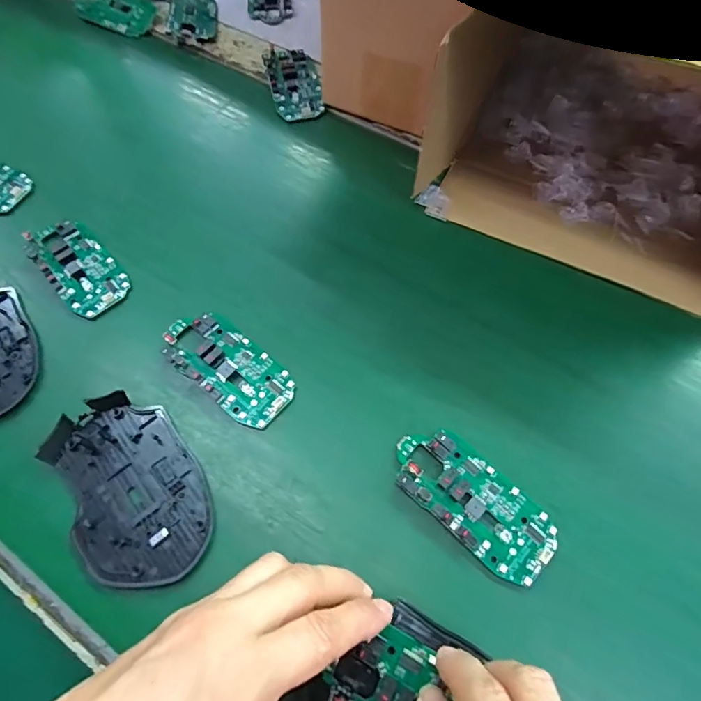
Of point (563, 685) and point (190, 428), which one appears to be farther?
point (190, 428)

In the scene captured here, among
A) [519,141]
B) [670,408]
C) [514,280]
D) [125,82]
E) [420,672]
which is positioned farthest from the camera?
[125,82]

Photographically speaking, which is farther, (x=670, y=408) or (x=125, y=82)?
(x=125, y=82)

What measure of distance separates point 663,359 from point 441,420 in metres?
0.152

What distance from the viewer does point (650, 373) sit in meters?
0.301

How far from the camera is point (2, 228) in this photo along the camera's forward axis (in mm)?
363

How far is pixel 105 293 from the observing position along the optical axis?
33.7 cm

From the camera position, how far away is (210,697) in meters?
0.162

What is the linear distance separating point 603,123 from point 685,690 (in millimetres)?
399

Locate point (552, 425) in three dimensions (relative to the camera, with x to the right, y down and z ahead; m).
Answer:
(0.126, 0.047, 0.292)

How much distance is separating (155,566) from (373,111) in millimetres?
366

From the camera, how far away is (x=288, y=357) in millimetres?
313

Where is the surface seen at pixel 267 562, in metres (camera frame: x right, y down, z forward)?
(-0.039, 0.100, 0.220)

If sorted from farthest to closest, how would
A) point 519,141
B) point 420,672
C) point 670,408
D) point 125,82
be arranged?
1. point 125,82
2. point 519,141
3. point 670,408
4. point 420,672

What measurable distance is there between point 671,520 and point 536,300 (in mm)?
155

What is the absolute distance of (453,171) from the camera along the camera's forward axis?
1.233ft

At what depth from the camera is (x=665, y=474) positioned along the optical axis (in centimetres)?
27.3

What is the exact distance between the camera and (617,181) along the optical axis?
360 millimetres

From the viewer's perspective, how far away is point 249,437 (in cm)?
29.0

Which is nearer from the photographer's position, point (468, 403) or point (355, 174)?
point (468, 403)

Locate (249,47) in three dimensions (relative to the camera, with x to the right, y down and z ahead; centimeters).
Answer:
(-9.8, -29.4, 45.3)

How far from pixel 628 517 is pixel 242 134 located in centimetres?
40.7

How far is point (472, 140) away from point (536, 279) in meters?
0.137
